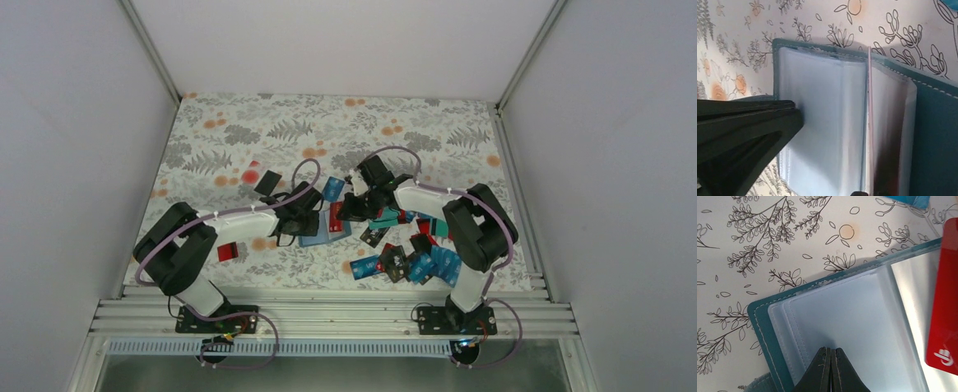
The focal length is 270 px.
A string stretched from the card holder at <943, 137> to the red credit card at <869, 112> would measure thirty-eight millimetres.
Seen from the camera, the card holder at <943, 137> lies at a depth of one hundred four millimetres.
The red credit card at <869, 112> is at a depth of one hundred twenty-nine millimetres.
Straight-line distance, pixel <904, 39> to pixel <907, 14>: ten millimetres.
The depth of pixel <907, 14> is one hundred twelve millimetres.
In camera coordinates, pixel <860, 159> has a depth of one hundred forty-three millimetres.
